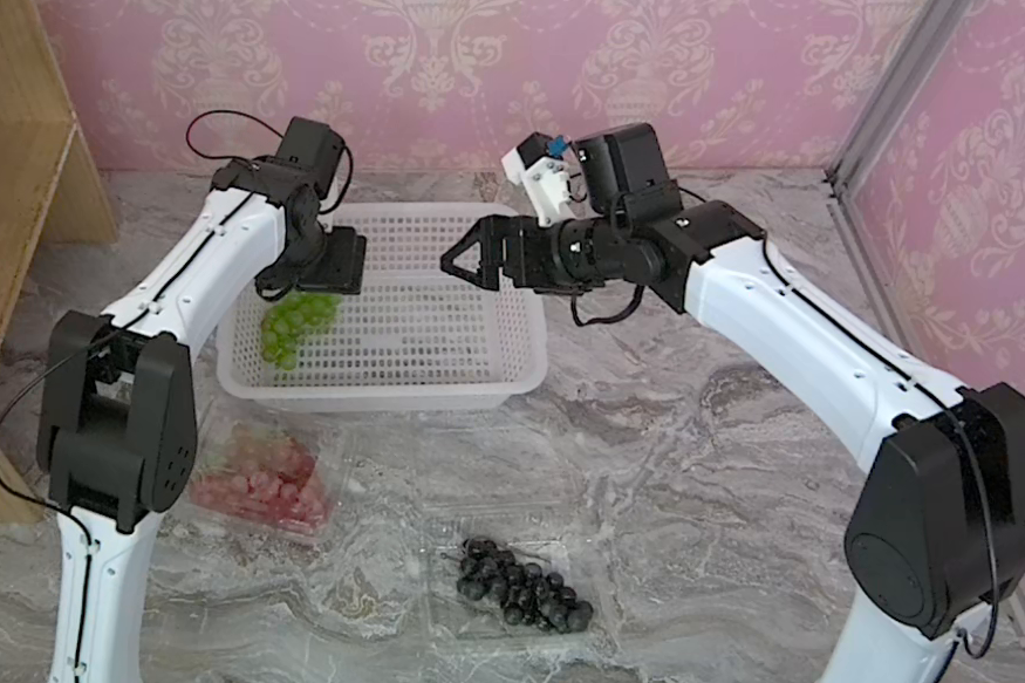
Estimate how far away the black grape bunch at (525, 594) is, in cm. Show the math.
Edges: (463, 561), (587, 626)
Physical span ~ 12.7 cm
Span in the image = sqrt((587 - 463)**2 + (626 - 561)**2) = 140 px
Focal length ~ 870 px
Depth = focal length * physical span / span in the image = 870 * 12.7 / 140 = 78.9 cm
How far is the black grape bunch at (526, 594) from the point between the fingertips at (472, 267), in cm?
31.8
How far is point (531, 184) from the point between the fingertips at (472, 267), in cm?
10.9
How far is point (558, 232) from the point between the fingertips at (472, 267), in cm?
12.1
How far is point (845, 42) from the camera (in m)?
1.10
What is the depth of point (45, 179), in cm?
93.6
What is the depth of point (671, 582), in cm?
87.6
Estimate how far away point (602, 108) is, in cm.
117.6
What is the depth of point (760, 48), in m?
1.10
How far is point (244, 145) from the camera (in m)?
1.23
